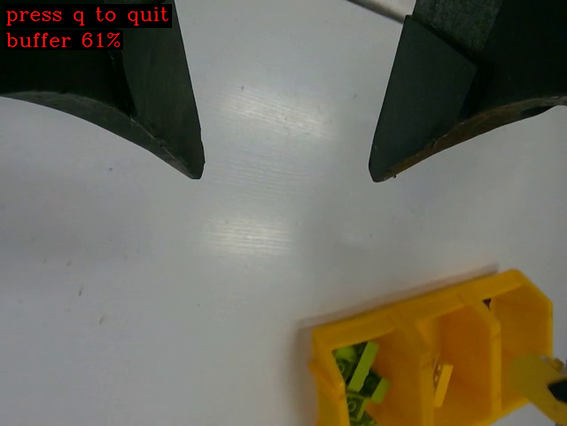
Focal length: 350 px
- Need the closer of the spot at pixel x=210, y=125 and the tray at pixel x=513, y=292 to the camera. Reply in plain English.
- Of the spot at pixel x=210, y=125 and the tray at pixel x=513, y=292, the shallower in depth is the spot at pixel x=210, y=125.
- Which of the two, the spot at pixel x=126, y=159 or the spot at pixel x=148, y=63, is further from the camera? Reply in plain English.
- Of the spot at pixel x=126, y=159 and the spot at pixel x=148, y=63, the one farther from the camera is the spot at pixel x=126, y=159.
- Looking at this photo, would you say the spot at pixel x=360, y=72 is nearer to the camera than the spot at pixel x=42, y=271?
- nope
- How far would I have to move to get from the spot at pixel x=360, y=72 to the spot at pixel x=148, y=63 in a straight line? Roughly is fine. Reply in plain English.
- distance from the spot at pixel x=360, y=72 to the spot at pixel x=148, y=63 is roughly 401 mm
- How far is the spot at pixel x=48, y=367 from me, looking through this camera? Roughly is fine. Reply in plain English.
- From the viewpoint of this photo, the spot at pixel x=48, y=367 is 330 mm away.
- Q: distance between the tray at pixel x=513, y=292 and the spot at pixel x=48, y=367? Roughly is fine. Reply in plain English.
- Measured in 3D, the distance from the tray at pixel x=513, y=292 to the spot at pixel x=48, y=367 is 620 mm.
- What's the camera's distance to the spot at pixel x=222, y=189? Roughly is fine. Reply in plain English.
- From the lens, the spot at pixel x=222, y=189 is about 380 mm away.
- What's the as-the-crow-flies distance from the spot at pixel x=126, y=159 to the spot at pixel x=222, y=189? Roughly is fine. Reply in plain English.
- The spot at pixel x=126, y=159 and the spot at pixel x=222, y=189 are 101 mm apart.
